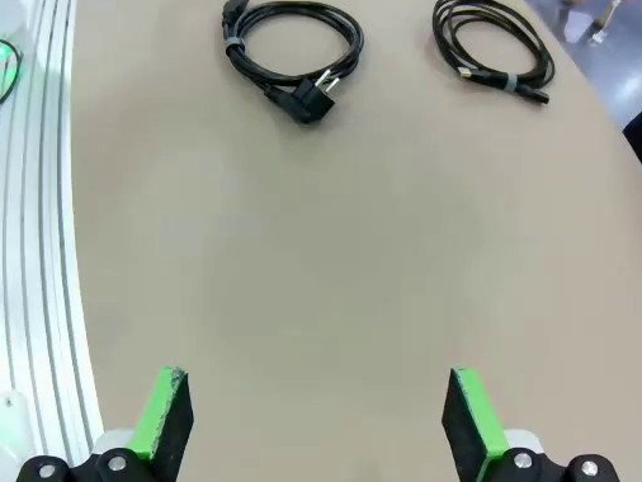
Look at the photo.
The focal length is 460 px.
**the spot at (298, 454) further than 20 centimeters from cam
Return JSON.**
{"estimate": true}

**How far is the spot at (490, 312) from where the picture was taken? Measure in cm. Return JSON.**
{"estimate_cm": 35.4}

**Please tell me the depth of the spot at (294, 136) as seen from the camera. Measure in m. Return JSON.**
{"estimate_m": 0.412}

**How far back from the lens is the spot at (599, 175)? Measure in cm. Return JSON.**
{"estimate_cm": 42.5}

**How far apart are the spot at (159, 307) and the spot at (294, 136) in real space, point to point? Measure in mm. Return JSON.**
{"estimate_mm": 194}

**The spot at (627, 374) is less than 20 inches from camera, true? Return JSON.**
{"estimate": true}

